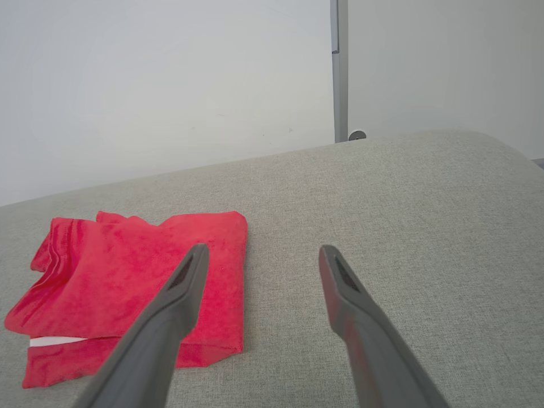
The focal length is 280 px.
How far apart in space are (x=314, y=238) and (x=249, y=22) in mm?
455

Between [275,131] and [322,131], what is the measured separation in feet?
0.370

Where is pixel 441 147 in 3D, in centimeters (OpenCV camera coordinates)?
(24.9, -8.4, 42.0)

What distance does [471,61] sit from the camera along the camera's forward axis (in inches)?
25.54

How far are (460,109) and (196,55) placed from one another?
2.143ft

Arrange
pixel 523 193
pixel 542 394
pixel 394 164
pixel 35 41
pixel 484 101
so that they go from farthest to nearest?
pixel 484 101
pixel 35 41
pixel 394 164
pixel 523 193
pixel 542 394

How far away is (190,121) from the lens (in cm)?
64.5

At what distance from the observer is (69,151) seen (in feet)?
2.211

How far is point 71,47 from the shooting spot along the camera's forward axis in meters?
0.535

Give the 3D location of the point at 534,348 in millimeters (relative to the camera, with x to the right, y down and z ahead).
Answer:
(189, 104, 200)

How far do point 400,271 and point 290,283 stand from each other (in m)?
0.101

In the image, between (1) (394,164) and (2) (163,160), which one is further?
(2) (163,160)

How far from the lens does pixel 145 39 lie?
0.536 meters

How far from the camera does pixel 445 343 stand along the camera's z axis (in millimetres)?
212

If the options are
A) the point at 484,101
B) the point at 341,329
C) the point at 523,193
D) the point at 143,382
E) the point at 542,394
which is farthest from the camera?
the point at 484,101

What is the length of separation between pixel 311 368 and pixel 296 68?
0.553 meters

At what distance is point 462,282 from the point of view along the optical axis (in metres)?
0.245

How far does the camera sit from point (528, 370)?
7.49 inches

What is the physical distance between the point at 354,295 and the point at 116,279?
223 mm

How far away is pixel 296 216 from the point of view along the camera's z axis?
0.334m

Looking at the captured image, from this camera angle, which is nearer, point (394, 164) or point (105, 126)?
point (394, 164)

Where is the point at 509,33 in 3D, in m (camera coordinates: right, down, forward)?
(0.524, -0.378, 0.610)

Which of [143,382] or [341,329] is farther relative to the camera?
[341,329]
